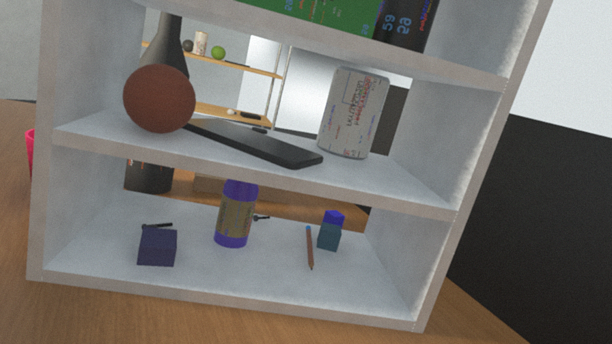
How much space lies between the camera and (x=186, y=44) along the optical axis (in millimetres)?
2050

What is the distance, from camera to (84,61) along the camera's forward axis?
1.116 ft

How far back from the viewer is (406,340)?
39.7cm

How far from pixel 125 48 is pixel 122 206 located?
0.20 m

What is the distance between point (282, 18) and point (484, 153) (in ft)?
0.74

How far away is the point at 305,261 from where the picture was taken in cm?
47.8

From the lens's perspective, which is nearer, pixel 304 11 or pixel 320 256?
pixel 304 11

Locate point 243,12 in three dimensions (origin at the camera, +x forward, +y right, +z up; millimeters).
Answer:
(300, -50, 127)

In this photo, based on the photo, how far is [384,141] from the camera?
40.80 inches

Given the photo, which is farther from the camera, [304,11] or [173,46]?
[173,46]

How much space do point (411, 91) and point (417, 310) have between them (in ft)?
0.99

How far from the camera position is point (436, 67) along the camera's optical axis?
0.33 m

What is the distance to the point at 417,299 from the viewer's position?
0.42 meters

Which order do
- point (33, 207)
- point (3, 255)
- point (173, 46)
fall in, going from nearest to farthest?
point (33, 207) < point (3, 255) < point (173, 46)

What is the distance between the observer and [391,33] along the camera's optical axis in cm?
41.1

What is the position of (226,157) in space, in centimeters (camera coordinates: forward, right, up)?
(35.5, -7.5, 1.4)

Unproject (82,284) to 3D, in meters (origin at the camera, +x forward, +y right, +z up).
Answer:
(0.352, -0.208, -0.105)

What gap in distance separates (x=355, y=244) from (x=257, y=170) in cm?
27.6

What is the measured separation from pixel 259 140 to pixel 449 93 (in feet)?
0.74

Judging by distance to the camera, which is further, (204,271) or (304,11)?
(204,271)

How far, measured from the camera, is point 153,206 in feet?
1.70

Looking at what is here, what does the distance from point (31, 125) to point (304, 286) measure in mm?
676

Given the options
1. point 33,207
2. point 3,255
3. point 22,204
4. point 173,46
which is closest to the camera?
point 33,207
